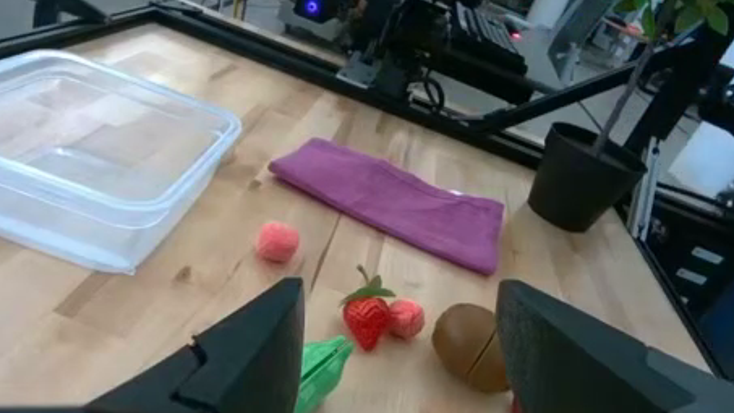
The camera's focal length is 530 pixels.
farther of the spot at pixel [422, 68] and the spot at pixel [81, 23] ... the spot at pixel [422, 68]
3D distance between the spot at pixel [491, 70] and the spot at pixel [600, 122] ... 34.7 centimetres
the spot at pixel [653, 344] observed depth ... 49.3 centimetres
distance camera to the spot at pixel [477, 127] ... 79.6 centimetres
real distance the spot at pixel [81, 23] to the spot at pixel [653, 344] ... 73.3 centimetres
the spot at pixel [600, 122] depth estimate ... 74.1 centimetres
